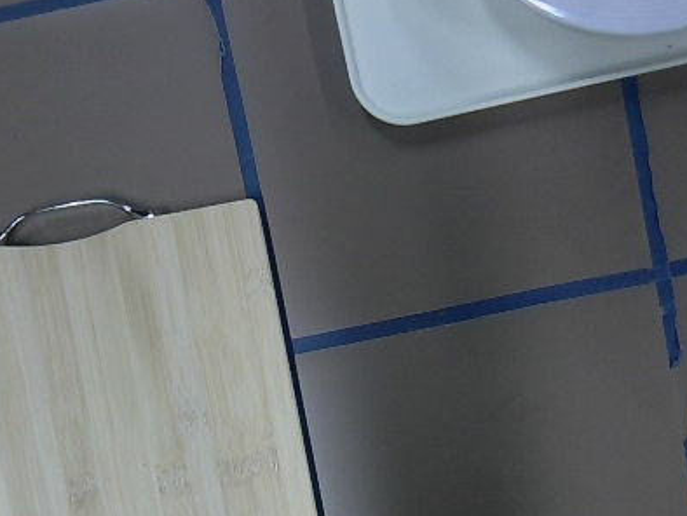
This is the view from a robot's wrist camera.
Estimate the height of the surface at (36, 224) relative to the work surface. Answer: 0 mm.
